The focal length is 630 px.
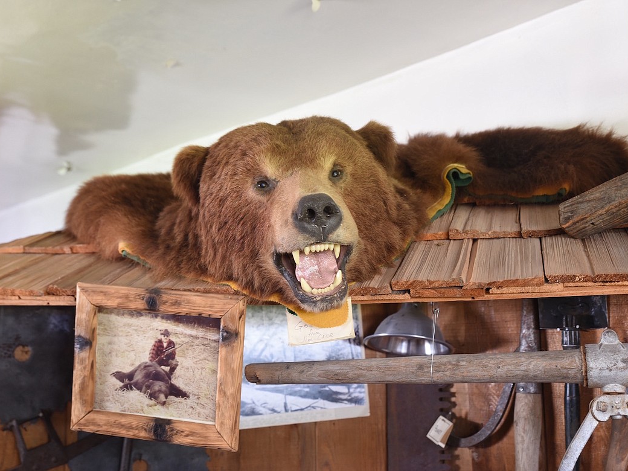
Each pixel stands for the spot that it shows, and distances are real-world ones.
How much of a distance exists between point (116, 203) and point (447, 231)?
958 mm

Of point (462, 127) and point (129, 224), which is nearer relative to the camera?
point (129, 224)

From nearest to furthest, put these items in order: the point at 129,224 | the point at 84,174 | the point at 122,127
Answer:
the point at 129,224 → the point at 122,127 → the point at 84,174

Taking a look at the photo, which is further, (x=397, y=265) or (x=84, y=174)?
(x=84, y=174)

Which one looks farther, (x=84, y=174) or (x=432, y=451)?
(x=84, y=174)

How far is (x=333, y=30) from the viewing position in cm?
193

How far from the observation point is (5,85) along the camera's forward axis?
208cm

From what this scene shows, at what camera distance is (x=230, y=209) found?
4.79ft

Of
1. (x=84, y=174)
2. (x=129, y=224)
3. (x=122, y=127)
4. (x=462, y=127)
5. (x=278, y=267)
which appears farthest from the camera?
(x=84, y=174)

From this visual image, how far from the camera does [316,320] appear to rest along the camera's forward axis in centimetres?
143

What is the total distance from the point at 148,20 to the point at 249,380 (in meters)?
1.04

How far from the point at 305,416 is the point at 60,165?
5.79 feet

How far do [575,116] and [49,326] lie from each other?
1.78 metres

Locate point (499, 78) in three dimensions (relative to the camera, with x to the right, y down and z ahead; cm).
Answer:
(60, -51, 205)

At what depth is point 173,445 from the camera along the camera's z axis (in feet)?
6.86

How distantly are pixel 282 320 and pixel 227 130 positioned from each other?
3.18 ft

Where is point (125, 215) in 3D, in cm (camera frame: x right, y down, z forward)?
(-53, -6, 177)

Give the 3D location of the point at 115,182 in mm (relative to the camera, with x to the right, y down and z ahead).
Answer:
(-627, -168, 1978)

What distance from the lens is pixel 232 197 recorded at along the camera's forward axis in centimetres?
146

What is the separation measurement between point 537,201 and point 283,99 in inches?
42.5

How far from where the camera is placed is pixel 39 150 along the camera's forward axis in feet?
8.94

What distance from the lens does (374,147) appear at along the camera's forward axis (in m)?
1.57

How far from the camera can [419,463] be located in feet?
6.22
